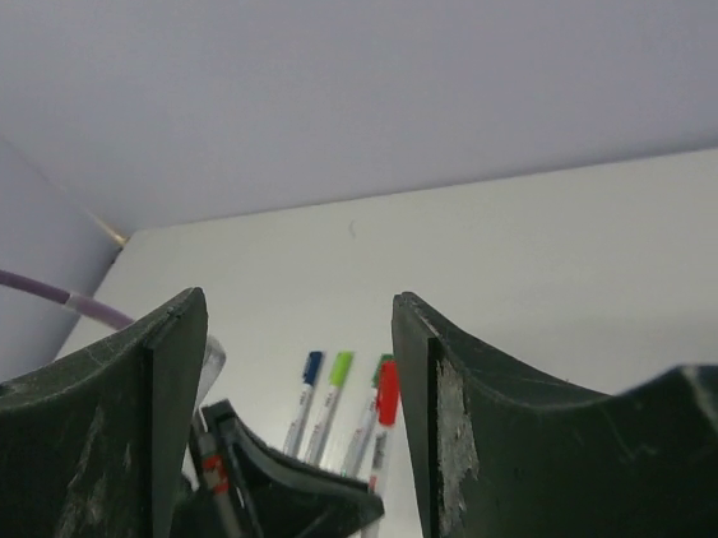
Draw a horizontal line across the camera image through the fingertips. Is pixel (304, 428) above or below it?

below

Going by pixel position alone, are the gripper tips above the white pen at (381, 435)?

yes

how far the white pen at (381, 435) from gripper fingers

37.7cm

